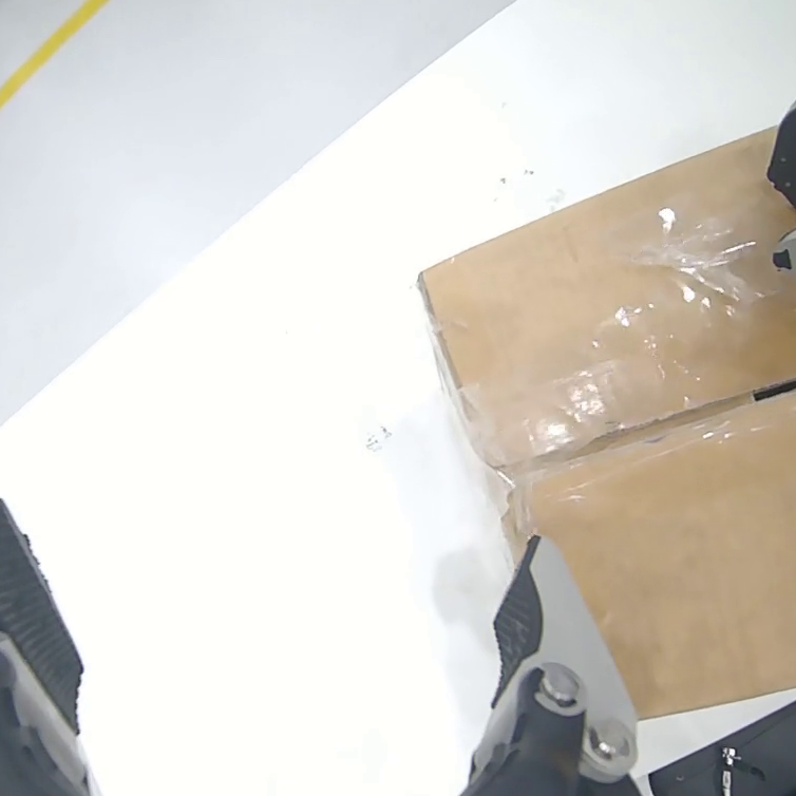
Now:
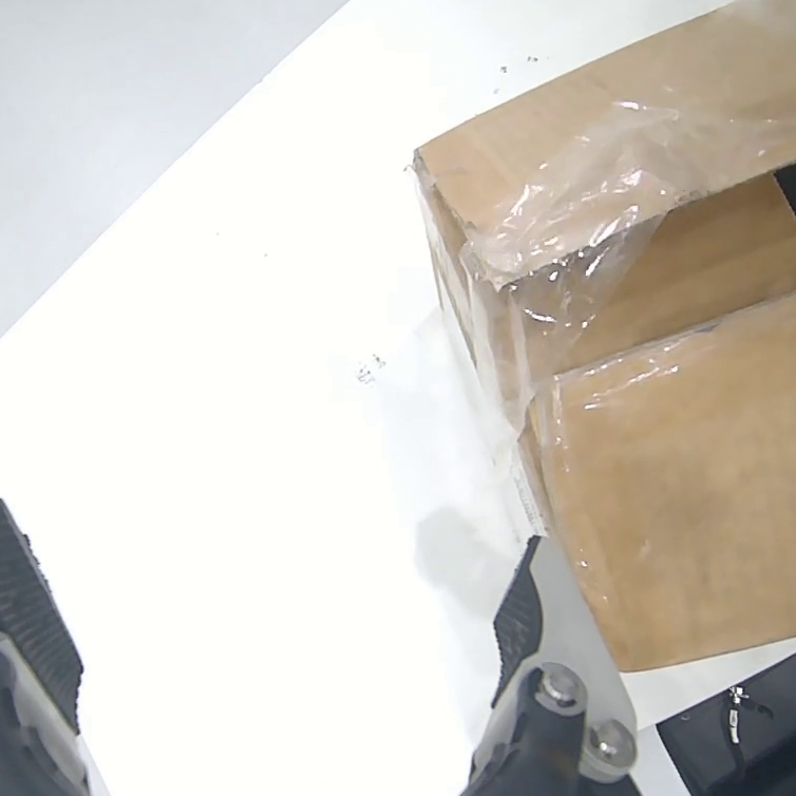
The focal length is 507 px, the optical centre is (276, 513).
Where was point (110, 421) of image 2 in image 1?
[137, 474]
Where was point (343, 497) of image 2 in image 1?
[349, 555]
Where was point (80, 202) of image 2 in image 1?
[111, 259]
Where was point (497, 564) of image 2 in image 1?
[490, 623]
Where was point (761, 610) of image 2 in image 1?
[708, 677]
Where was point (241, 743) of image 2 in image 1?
[245, 784]
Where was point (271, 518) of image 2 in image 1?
[282, 571]
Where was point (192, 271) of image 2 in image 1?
[219, 343]
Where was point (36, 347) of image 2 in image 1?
[72, 403]
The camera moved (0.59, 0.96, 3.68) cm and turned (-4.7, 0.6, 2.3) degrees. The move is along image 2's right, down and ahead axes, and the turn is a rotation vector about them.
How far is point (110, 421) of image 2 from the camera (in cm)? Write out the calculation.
Same point in image 1: (137, 474)
Lens distortion: small
Corrected for the turn = (137, 474) rotated by (4.7, -0.6, -2.3) degrees = (128, 437)
Disparity in x = 128 − 110 = 18 px
Pixels from centre = 128 − 276 = -148 px
Depth = (focal length × move right − pixels from centre × move ahead) / disparity = (507 × 0.59 − (-148) × 3.68) / 18 = (299.13 − (-544.64)) / 18 = 843.77 / 18 = 46.9 cm
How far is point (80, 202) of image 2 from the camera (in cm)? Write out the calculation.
Same point in image 1: (111, 259)
Lens distortion: too large to triangulate
Depth ≈ 128.7 cm
